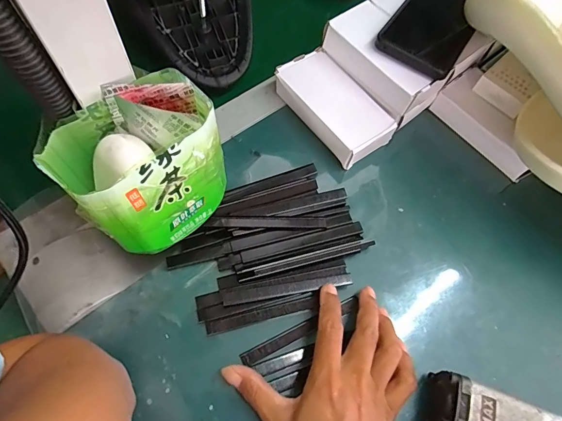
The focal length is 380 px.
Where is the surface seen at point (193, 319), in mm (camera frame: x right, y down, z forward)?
(-73, 91, 314)

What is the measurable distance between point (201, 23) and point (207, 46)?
25 millimetres

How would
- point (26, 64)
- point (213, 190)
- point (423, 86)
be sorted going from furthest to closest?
point (423, 86) → point (213, 190) → point (26, 64)

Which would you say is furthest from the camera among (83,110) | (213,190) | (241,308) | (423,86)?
(423,86)

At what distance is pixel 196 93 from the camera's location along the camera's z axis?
0.834 ft

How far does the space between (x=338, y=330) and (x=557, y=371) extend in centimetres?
20.1

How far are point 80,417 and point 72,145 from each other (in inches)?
6.93

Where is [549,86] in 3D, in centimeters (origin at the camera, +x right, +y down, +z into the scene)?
(20.2, -9.3, 28.3)

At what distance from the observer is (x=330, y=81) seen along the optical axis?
1.338 ft

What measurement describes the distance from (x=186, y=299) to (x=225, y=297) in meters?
0.034

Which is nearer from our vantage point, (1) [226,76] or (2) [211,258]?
(2) [211,258]

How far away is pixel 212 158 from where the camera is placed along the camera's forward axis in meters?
0.260

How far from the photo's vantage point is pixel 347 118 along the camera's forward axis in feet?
1.271

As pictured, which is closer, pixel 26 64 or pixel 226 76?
pixel 26 64

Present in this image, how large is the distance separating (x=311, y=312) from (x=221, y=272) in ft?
0.276

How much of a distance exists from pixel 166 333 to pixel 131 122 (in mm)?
169

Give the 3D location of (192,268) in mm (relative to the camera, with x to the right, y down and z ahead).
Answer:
(-77, 51, 329)

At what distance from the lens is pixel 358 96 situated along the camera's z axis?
405mm

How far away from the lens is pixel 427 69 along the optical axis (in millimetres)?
363

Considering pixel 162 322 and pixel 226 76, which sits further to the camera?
pixel 226 76

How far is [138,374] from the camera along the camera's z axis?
29.3cm

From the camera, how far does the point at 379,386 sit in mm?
271

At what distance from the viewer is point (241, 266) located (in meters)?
0.324
